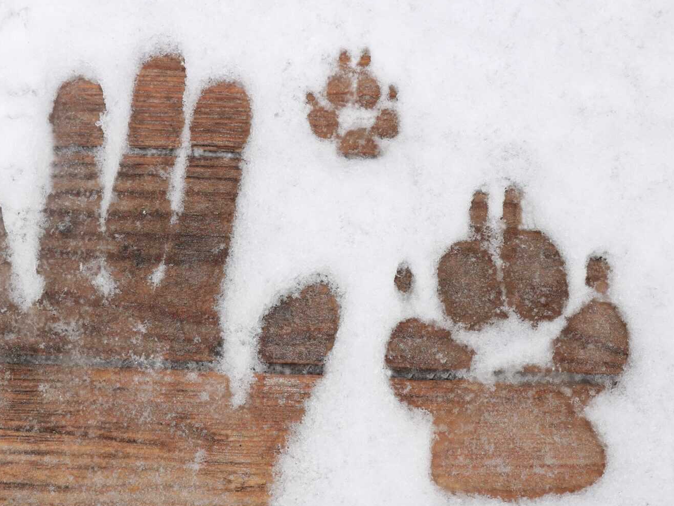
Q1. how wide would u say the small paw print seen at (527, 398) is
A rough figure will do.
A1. Maybe 79mm.

